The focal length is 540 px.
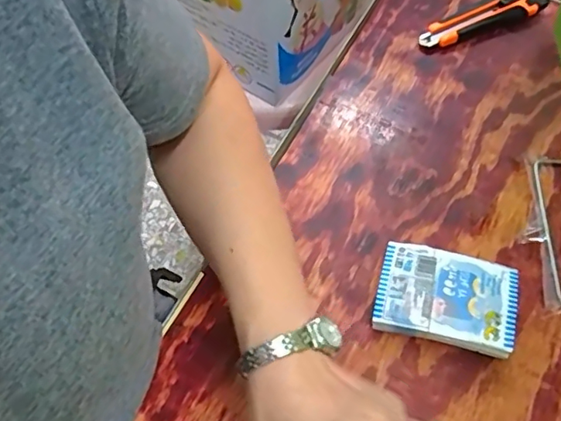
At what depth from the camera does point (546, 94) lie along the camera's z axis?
0.547 meters

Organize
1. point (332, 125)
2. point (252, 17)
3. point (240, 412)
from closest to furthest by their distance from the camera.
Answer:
point (240, 412) < point (332, 125) < point (252, 17)

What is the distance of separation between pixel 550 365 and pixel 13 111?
40.5 centimetres

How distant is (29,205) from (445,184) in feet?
1.274

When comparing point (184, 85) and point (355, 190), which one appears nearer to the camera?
point (184, 85)

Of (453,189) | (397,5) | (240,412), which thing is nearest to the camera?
(240,412)

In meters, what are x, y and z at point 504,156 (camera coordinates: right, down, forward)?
(0.217, -0.052, 0.513)

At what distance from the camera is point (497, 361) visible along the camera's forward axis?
41.4cm

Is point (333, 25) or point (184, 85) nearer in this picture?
point (184, 85)

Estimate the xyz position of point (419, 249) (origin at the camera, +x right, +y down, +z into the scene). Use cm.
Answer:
(11.4, 3.2, 43.8)

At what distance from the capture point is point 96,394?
0.731 ft

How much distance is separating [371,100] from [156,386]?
342mm

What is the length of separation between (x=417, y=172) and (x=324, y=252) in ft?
0.401

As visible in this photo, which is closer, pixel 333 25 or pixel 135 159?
pixel 135 159

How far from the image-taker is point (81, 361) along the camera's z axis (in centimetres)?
21.3

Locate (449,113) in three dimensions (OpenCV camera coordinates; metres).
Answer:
(0.173, -0.100, 0.548)

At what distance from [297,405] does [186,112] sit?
0.173 metres

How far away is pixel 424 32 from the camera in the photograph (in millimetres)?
595

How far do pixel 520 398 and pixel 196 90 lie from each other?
326 mm

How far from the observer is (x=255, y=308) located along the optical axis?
0.314 m

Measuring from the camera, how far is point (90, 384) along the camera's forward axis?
21.8 centimetres

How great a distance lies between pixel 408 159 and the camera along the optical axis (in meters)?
0.516

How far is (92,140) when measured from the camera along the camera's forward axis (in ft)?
0.707
